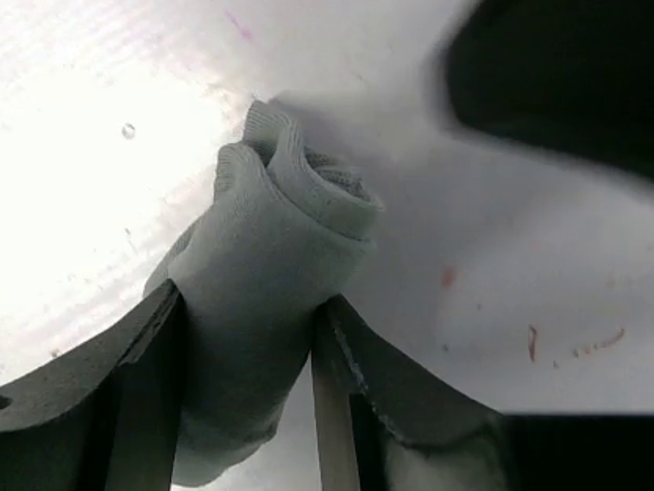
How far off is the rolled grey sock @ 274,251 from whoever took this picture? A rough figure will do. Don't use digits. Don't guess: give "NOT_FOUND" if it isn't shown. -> One hundred eighteen millimetres
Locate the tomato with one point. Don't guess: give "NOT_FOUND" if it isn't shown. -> NOT_FOUND
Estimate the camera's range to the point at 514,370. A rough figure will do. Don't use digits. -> One hundred sixty-one millimetres
